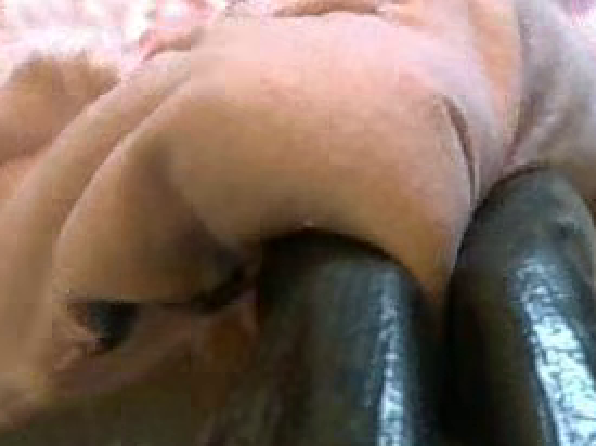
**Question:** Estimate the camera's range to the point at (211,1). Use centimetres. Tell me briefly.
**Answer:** Measured from the camera, the point at (211,1) is 60.8 centimeters away.

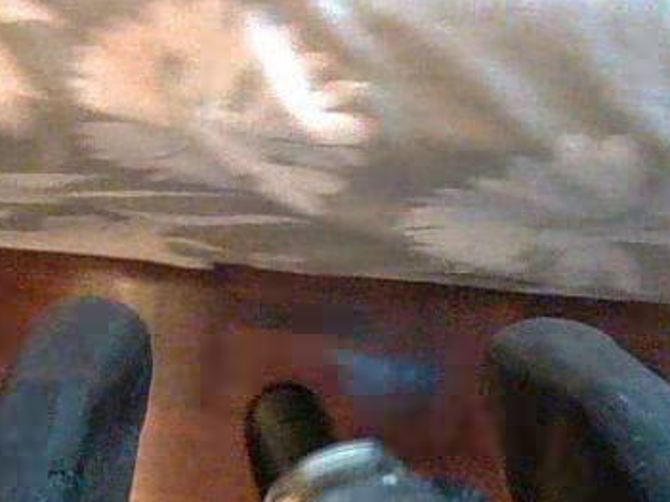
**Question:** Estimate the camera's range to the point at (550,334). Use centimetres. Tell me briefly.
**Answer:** Measured from the camera, the point at (550,334) is 9.6 centimeters away.

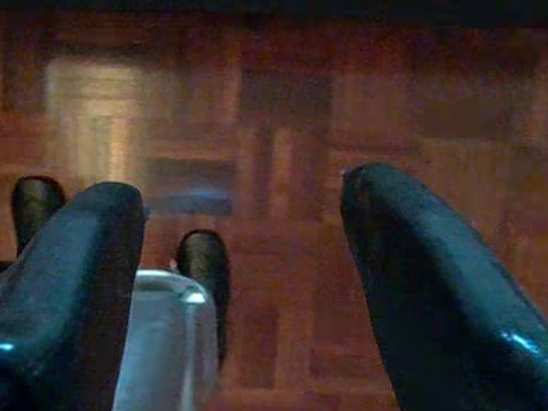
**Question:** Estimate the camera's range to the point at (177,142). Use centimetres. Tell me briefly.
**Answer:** Measured from the camera, the point at (177,142) is 64.8 centimeters away.

